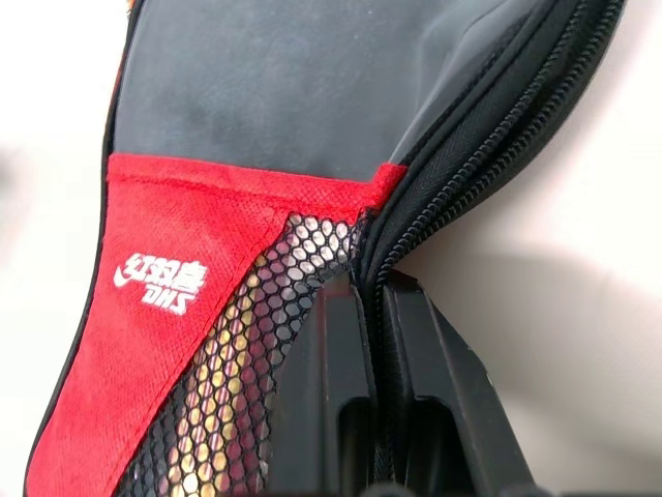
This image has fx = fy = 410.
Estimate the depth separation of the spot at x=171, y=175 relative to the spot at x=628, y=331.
roughly 4 centimetres
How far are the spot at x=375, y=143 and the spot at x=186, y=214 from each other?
roughly 6 centimetres
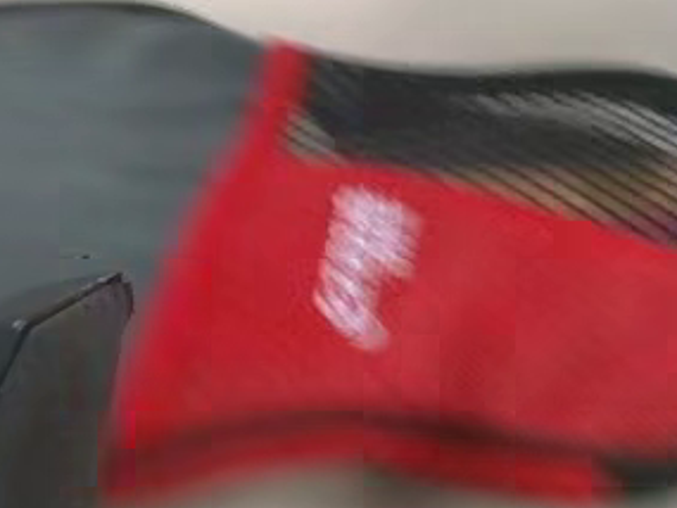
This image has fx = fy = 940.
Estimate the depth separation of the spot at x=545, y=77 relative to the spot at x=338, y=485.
roughly 7 centimetres
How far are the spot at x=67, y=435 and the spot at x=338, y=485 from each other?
roughly 10 centimetres
